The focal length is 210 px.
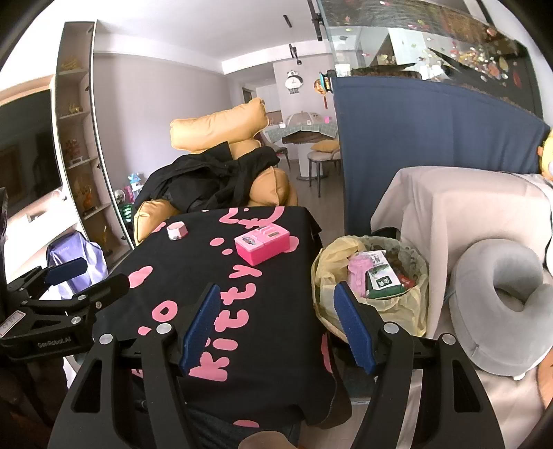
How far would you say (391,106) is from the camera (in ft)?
1.46

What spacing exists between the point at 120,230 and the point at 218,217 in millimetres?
1691

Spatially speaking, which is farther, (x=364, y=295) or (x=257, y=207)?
(x=257, y=207)

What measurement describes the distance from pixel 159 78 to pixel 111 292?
3484 mm

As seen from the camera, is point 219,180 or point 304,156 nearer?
point 219,180

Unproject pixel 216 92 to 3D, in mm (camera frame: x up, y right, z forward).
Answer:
(2927, -1255, 3637)

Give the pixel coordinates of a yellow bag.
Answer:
(372,282)

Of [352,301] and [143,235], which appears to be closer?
[352,301]

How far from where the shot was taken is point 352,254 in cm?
43.4

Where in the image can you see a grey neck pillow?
[501, 304]

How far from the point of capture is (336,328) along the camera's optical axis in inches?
12.47

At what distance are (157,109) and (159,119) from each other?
6.38 inches

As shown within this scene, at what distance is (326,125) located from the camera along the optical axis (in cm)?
228.4

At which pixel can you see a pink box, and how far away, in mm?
(262, 242), 462 mm

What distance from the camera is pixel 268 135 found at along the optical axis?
2710mm

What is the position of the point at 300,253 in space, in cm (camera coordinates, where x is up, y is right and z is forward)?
(-4.8, 5.3, 48.8)

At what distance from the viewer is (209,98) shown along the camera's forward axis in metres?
3.43

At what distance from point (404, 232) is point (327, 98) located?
434.6 cm

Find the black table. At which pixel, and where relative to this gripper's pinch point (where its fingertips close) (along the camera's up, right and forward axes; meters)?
(194, 276), offset (-0.062, -0.186, 0.315)

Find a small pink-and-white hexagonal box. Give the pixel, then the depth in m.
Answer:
(177, 230), 0.607 m

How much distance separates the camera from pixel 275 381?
0.751 ft

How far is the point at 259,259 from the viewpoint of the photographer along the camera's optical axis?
18.29 inches
